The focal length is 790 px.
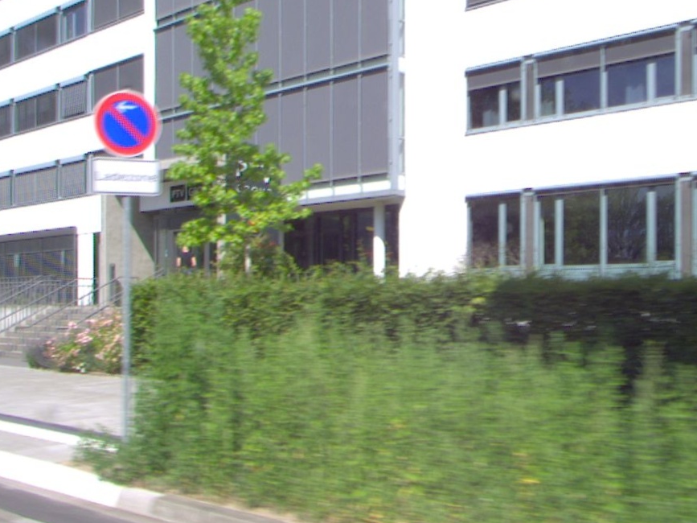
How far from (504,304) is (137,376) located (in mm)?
4721

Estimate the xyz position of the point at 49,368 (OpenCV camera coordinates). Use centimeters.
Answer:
(-635, 224, 1780)

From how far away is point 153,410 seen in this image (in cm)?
682

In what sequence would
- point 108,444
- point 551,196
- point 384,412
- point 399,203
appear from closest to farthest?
point 384,412
point 108,444
point 551,196
point 399,203

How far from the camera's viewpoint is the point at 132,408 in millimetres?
7365

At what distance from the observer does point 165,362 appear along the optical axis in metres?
7.25

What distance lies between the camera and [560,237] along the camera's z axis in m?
25.9

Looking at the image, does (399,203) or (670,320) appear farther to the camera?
(399,203)

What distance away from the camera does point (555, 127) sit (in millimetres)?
18375

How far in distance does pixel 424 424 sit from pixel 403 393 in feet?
0.80

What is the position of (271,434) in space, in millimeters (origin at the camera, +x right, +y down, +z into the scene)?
(-636, 1400, 6732)

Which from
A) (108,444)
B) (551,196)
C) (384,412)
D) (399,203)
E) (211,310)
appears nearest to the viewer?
(384,412)

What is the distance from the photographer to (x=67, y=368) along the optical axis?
17191 mm

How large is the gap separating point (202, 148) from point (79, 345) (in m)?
4.84

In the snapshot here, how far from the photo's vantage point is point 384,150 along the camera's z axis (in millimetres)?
21947

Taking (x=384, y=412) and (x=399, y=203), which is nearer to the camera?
(x=384, y=412)

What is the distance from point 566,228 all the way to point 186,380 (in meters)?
20.8

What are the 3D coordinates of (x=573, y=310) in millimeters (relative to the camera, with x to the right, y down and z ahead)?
(2697, 567, 9184)

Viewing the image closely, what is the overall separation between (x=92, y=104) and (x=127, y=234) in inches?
805

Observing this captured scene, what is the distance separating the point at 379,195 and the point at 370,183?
492 mm

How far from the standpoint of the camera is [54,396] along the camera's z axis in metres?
13.1

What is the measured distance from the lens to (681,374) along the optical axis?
27.2ft

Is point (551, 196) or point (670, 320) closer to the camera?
point (670, 320)
